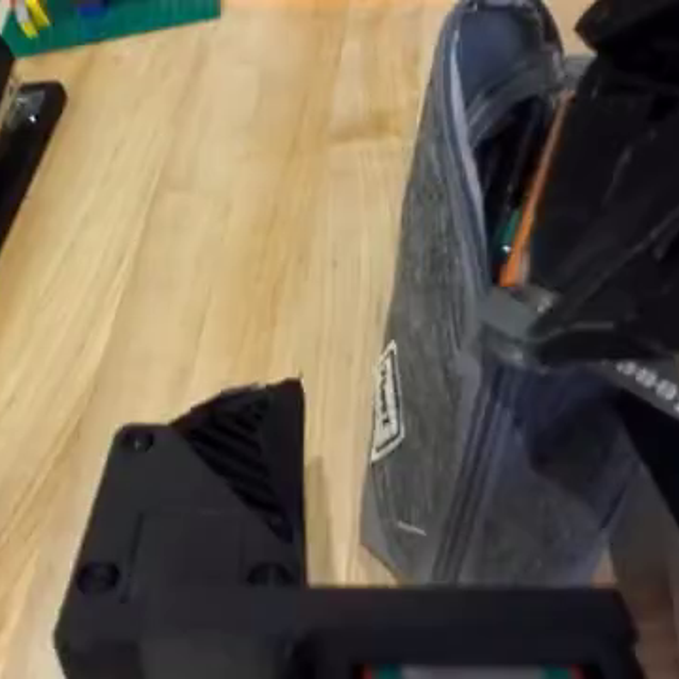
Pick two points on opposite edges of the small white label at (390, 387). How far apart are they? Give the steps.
Real size ~ 3.7 cm
Edges: (386, 456), (394, 343)
Size in the image = sqrt((394 - 386)**2 + (456 - 343)**2) = 113 px
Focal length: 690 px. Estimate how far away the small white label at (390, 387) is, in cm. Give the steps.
Distance = focal length * real size / size in the image = 690 * 3.7 / 113 = 22.6 cm
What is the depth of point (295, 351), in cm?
29.7
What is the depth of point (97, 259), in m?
0.35
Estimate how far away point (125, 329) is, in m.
0.32
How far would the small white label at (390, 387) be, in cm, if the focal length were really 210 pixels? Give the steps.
Distance = focal length * real size / size in the image = 210 * 3.7 / 113 = 6.9 cm
